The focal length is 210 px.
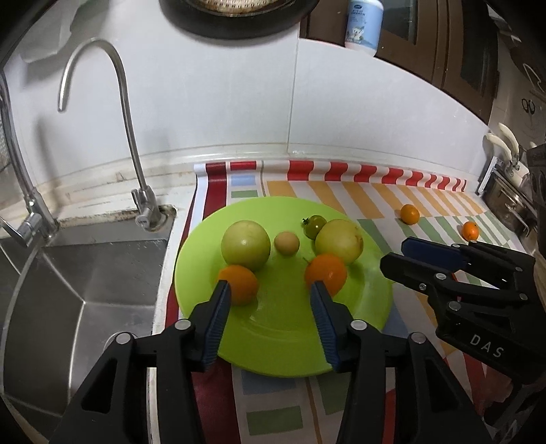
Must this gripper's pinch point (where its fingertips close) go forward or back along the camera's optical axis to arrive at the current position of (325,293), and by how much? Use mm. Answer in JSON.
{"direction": "back", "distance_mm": 29}

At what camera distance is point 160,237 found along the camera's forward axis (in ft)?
0.86

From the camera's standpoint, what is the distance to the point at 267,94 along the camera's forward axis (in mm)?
266

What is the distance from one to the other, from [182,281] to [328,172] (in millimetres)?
294

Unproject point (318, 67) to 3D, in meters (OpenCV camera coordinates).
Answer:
(0.072, -0.251, 0.240)

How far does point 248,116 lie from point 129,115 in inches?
7.01

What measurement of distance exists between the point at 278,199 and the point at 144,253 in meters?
0.20

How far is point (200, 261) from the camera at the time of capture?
197 mm

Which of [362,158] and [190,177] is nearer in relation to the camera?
[190,177]

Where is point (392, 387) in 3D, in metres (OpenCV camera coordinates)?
(0.106, 0.135, 0.122)

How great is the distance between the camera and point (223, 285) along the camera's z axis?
10.9cm

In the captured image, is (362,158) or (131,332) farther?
(362,158)

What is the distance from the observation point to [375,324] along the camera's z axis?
0.503ft

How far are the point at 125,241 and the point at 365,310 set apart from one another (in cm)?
31.4

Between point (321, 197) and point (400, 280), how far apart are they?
0.741 feet

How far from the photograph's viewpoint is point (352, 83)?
0.26 metres

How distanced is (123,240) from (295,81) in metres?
0.35

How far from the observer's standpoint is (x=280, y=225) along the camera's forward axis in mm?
256

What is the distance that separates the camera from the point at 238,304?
17.0 cm

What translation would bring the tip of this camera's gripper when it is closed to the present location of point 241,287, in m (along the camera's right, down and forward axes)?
(-0.023, 0.010, 0.035)

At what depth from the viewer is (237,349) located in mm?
136

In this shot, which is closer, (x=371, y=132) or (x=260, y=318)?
(x=260, y=318)

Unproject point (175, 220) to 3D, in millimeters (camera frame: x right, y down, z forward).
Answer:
(-131, -17, 269)

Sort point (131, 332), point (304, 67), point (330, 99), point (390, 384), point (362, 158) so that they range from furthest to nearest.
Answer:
point (362, 158) > point (330, 99) > point (304, 67) > point (131, 332) > point (390, 384)

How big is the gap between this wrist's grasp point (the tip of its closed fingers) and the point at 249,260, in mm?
60

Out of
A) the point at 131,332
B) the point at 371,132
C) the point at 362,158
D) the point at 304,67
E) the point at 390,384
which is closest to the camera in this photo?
the point at 390,384

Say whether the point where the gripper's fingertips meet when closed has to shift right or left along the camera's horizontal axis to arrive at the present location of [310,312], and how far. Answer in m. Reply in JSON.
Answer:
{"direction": "right", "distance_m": 0.036}
